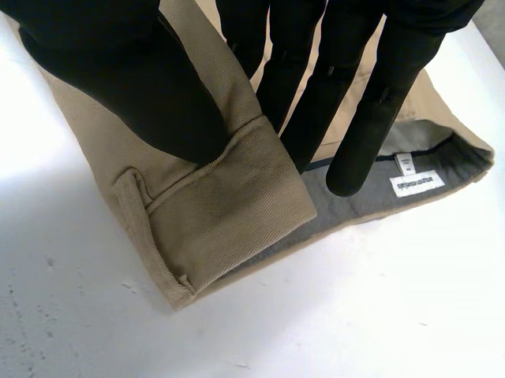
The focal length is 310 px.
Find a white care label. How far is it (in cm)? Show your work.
Pixel: (414, 184)
Opposite edges: (415, 174), (419, 193)
Size in pixels = √((419 − 415)² + (193 − 174)²) = 19 px
Physical size ≈ 1.7 cm
Depth = focal length × physical size / size in pixels = 310 × 1.7 / 19 = 27.7 cm
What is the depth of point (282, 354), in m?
0.155
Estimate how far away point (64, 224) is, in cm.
13.2
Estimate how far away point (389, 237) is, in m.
0.229
